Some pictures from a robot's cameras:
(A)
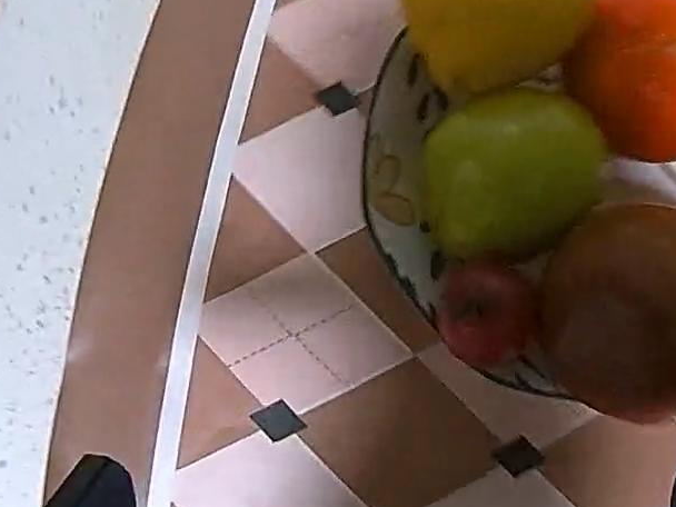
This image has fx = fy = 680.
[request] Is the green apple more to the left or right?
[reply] right
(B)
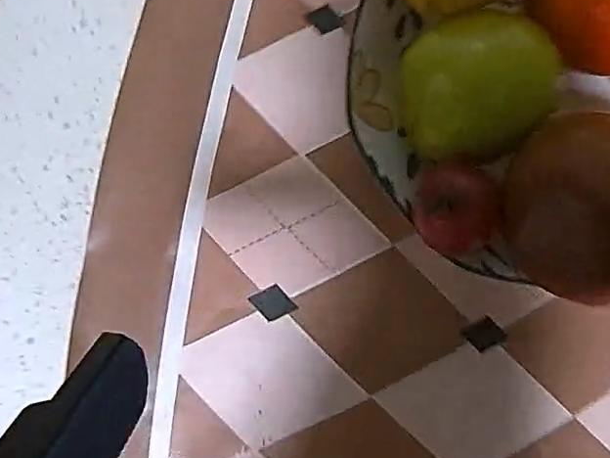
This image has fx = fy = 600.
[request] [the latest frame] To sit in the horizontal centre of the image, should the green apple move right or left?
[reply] left
